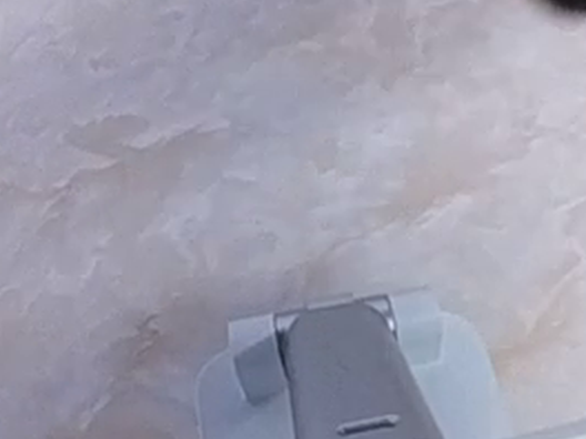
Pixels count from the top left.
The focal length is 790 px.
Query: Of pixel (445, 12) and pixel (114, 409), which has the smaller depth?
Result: pixel (114, 409)
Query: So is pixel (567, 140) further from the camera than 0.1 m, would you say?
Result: yes
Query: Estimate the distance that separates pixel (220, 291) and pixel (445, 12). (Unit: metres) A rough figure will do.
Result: 0.12 m
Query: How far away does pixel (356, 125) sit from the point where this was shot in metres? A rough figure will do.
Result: 0.23 m
